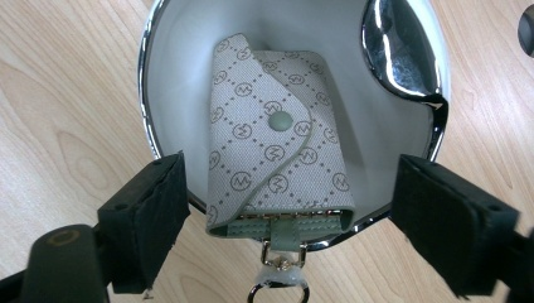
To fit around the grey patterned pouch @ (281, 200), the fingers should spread 0.058 m.
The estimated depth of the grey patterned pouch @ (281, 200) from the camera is 0.110 m.
